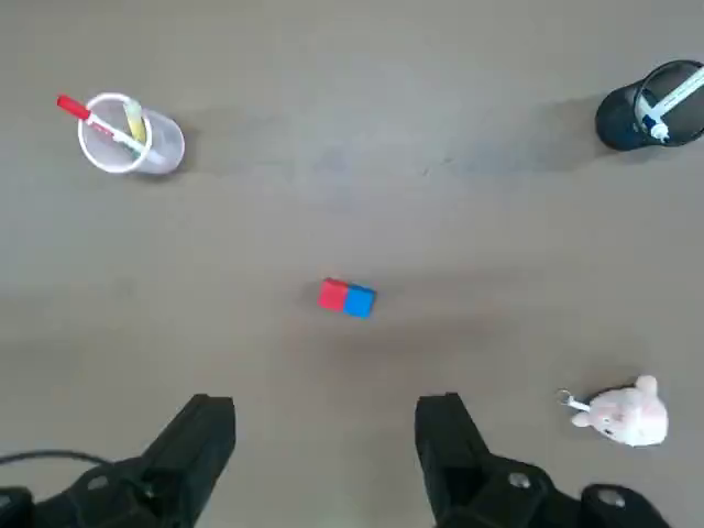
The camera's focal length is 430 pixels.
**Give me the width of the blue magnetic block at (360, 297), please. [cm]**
3.7 cm

